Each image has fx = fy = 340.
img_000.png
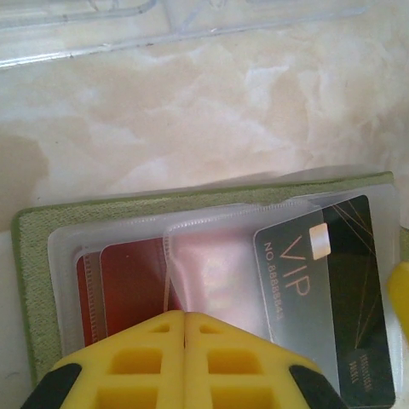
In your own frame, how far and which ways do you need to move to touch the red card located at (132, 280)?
0.5 inches to the left, 0.6 inches up, 0.1 inches forward

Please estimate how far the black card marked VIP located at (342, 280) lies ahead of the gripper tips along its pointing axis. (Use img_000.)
0.9 inches

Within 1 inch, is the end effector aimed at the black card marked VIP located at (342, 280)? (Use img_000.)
nope

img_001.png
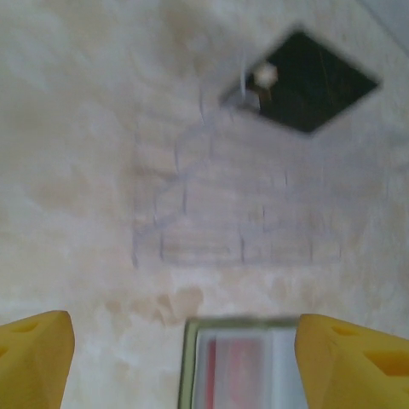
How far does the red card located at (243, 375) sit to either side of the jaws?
1.8 inches to the right

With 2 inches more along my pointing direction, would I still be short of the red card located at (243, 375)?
yep

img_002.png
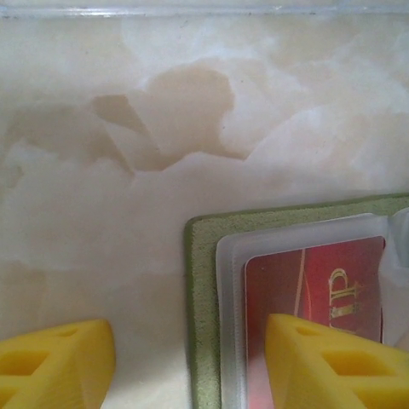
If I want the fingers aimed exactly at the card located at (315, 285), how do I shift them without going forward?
1.7 inches to the right, 0.0 inches up

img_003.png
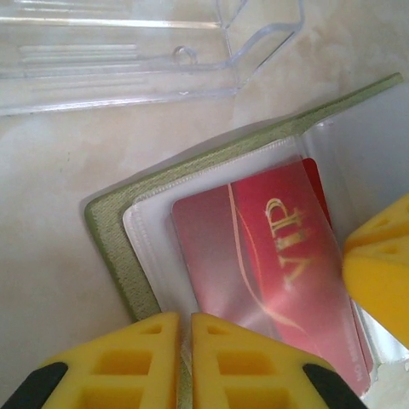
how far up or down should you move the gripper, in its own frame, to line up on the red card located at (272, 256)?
0.5 inches up

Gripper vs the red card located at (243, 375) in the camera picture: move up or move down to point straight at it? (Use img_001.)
down

